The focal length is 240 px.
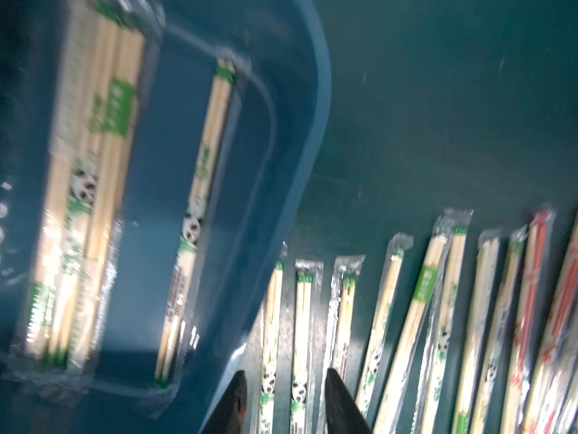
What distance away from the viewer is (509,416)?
0.737ft

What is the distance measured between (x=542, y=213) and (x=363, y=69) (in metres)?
0.18

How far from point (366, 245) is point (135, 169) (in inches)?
6.38

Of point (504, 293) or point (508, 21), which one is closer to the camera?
point (508, 21)

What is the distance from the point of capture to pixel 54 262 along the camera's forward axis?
14.8cm

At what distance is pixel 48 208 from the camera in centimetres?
14.3

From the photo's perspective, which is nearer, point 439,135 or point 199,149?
point 199,149

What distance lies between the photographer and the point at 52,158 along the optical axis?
139 mm

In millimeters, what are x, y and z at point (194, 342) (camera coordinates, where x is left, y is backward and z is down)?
(67, -171, 84)

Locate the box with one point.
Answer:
(322, 113)

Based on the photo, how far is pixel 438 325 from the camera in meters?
0.20

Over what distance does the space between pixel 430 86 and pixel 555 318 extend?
0.22 m

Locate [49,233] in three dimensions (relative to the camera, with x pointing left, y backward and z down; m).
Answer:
(0.145, -0.145, 0.010)

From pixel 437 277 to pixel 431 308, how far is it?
2.6 cm

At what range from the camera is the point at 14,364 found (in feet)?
0.50

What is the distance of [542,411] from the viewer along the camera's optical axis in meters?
0.23

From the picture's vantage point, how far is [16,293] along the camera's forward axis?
0.490ft

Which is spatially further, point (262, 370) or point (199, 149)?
point (262, 370)
